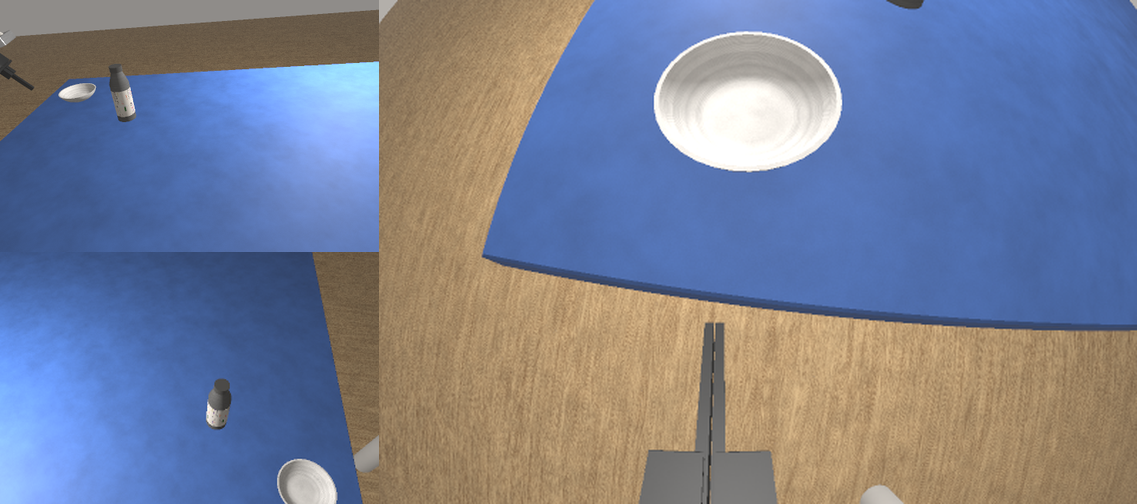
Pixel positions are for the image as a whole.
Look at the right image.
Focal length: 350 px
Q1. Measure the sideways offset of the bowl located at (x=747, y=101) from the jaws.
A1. It comes to 0.019 m to the right.

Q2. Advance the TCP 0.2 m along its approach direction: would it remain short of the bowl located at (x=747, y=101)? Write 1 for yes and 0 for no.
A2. 0

